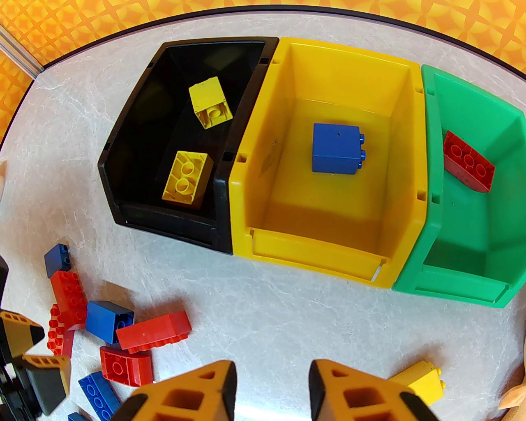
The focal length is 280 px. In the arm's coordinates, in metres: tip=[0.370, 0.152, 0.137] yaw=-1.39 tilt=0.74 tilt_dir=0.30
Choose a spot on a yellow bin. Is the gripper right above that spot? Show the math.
Yellow bin: at (319, 246)
Spot straight below the gripper: (286, 327)
Offset right in the image ≈ 0.025 m
Offset up in the image ≈ 0.057 m
Image right, in the arm's axes = (cos(yaw), sin(yaw)) = (cos(-1.39), sin(-1.39)) = (0.180, -0.984)
Image up, in the arm's axes = (-sin(yaw), cos(yaw)) = (0.984, 0.180)
Move = offset right · image right + offset up · image up = 0.025 · (0.180, -0.984) + 0.057 · (0.984, 0.180) = (0.061, -0.014) m
Goal = tip + move = (0.370, 0.152) + (0.061, -0.014) = (0.431, 0.138) m
Length of the move = √(0.061² + (-0.014)²) = 0.063 m
Lined up (within 0.02 m)? 0.063 ≥ 0.02, so no
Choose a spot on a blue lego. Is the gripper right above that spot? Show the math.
Blue lego: at (337, 148)
Spot straight below the gripper: (286, 327)
Offset right in the image ≈ 0.045 m
Offset up in the image ≈ 0.136 m
Image right, in the arm's axes = (cos(yaw), sin(yaw)) = (cos(-1.39), sin(-1.39)) = (0.180, -0.984)
Image up, in the arm's axes = (-sin(yaw), cos(yaw)) = (0.984, 0.180)
Move = offset right · image right + offset up · image up = 0.045 · (0.180, -0.984) + 0.136 · (0.984, 0.180) = (0.142, -0.020) m
Goal = tip + move = (0.370, 0.152) + (0.142, -0.020) = (0.512, 0.132) m
Length of the move = √(0.142² + (-0.020)²) = 0.143 m
Lined up (within 0.02 m)? 0.143 ≥ 0.02, so no
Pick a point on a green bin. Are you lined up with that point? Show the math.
Green bin: at (460, 283)
Spot straight below the gripper: (286, 327)
Offset right in the image ≈ 0.135 m
Offset up in the image ≈ 0.024 m
Image right, in the arm's axes = (cos(yaw), sin(yaw)) = (cos(-1.39), sin(-1.39)) = (0.180, -0.984)
Image up, in the arm's axes = (-sin(yaw), cos(yaw)) = (0.984, 0.180)
Move = offset right · image right + offset up · image up = 0.135 · (0.180, -0.984) + 0.024 · (0.984, 0.180) = (0.048, -0.129) m
Goal = tip + move = (0.370, 0.152) + (0.048, -0.129) = (0.418, 0.023) m
Length of the move = √(0.048² + (-0.129)²) = 0.138 m
Lined up (within 0.02 m)? 0.138 ≥ 0.02, so no
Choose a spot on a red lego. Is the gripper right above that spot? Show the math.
Red lego: at (469, 167)
Spot straight below the gripper: (286, 327)
Offset right in the image ≈ 0.177 m
Offset up in the image ≈ 0.127 m
Image right, in the arm's axes = (cos(yaw), sin(yaw)) = (cos(-1.39), sin(-1.39)) = (0.180, -0.984)
Image up, in the arm's axes = (-sin(yaw), cos(yaw)) = (0.984, 0.180)
Move = offset right · image right + offset up · image up = 0.177 · (0.180, -0.984) + 0.127 · (0.984, 0.180) = (0.157, -0.151) m
Goal = tip + move = (0.370, 0.152) + (0.157, -0.151) = (0.527, 0.001) m
Length of the move = √(0.157² + (-0.151)²) = 0.218 m
Lined up (within 0.02 m)? 0.218 ≥ 0.02, so no
